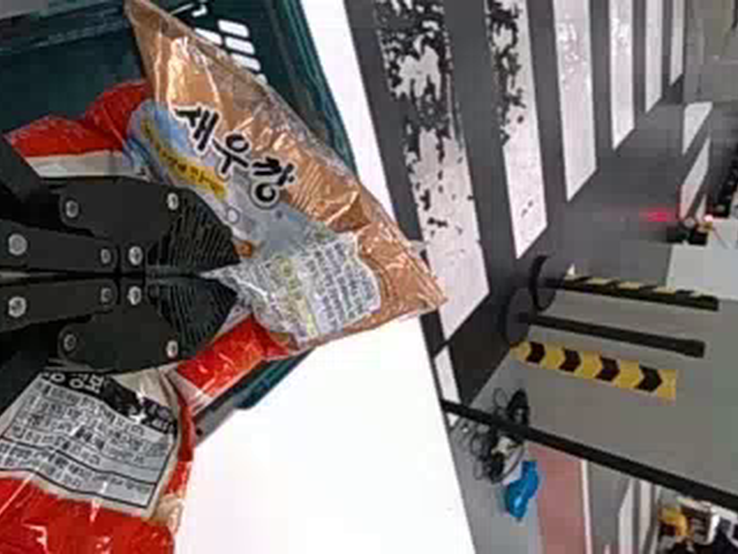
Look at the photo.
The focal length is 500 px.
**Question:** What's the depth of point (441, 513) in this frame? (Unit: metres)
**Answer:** Approximately 0.773 m.

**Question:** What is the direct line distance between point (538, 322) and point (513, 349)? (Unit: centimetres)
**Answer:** Approximately 25.6 cm.

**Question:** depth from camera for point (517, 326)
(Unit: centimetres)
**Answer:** Approximately 264.3 cm.

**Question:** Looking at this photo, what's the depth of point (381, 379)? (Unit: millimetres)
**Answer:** Approximately 613 mm.

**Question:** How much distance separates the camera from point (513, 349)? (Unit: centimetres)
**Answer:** Approximately 272.1 cm.

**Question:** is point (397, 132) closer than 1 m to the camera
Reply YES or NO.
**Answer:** NO.

